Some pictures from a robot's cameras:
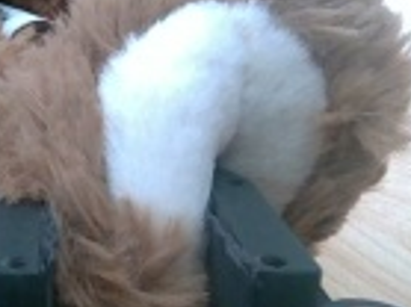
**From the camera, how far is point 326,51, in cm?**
10.1

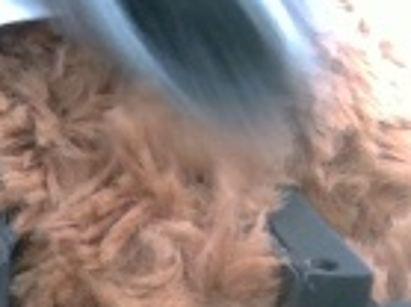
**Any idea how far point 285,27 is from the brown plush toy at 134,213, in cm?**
3.4

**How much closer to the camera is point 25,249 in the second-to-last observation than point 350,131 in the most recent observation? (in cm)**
3.0

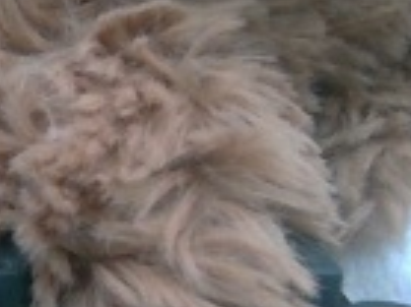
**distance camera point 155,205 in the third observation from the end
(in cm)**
8.6

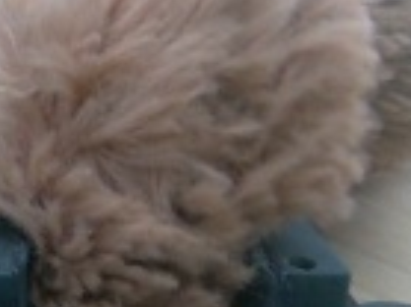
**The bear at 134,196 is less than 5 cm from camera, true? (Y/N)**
N

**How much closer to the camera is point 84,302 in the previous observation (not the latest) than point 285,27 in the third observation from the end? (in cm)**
2.1

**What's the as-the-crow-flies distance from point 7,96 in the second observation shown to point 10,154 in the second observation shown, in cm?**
0.9

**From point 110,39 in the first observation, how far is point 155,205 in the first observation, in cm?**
2.6

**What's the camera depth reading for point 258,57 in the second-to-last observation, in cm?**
9.0

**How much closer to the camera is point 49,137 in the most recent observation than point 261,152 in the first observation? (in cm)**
2.1

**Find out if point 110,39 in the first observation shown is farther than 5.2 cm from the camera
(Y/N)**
Y

